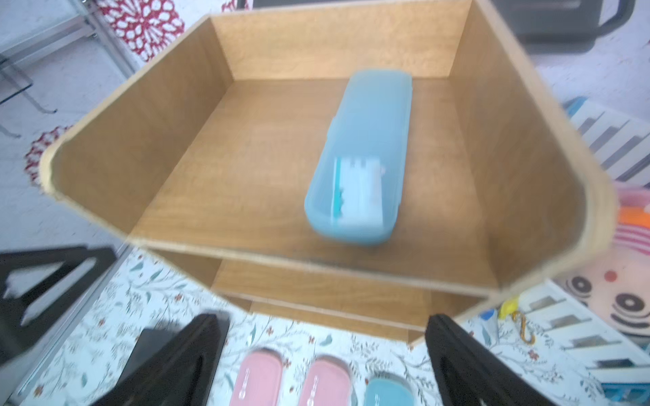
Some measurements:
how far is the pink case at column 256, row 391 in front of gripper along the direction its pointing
0.155 meters
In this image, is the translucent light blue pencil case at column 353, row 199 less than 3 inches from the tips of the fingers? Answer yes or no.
No
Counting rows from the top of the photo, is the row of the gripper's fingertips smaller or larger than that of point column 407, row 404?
Smaller
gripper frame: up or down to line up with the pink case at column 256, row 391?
Down
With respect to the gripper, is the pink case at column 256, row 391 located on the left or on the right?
Left
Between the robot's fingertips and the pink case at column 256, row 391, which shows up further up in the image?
The robot's fingertips
